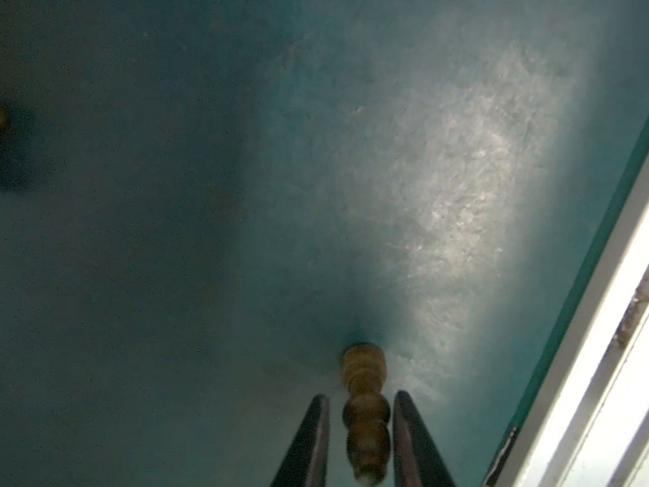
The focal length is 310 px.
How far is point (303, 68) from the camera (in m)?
0.09
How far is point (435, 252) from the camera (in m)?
0.11
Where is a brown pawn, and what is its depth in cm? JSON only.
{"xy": [363, 365], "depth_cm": 10.6}
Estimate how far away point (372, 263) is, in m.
0.11
